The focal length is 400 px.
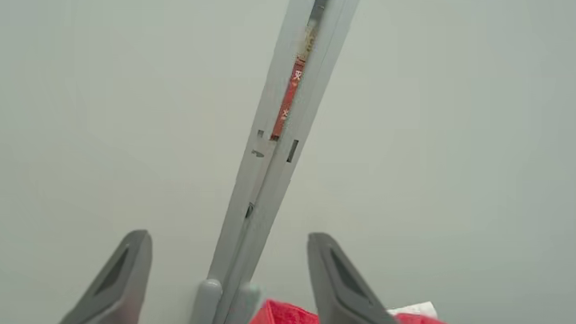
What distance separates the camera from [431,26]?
1.994ft

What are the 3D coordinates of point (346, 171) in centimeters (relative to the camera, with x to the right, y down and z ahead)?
(8.9, 1.7, 65.1)

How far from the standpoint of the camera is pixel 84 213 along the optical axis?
1.811ft

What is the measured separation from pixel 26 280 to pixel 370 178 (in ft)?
1.940

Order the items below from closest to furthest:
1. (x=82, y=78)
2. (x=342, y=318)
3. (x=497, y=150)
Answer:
(x=342, y=318)
(x=82, y=78)
(x=497, y=150)

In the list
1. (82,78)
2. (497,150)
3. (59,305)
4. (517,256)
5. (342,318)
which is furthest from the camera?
(517,256)

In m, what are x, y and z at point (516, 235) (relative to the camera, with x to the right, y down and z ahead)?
(0.423, 0.140, 0.791)

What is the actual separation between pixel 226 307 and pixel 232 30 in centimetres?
45.2

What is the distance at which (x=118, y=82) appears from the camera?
20.30 inches

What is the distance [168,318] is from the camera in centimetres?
65.2

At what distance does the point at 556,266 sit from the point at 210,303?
0.703 metres

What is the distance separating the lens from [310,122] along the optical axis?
61.1 centimetres

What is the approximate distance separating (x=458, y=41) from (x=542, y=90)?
175 millimetres

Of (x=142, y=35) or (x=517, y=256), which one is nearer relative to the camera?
(x=142, y=35)

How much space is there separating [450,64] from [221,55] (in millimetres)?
329

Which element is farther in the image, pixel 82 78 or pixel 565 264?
pixel 565 264

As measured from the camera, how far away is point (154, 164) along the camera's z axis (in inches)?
22.17

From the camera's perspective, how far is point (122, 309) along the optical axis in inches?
2.98

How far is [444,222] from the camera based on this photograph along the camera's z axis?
28.98 inches

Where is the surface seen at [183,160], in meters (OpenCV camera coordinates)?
(-0.154, -0.005, 0.573)

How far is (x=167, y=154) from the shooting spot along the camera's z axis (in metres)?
0.565

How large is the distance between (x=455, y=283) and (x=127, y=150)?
26.15 inches

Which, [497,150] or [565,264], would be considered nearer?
[497,150]
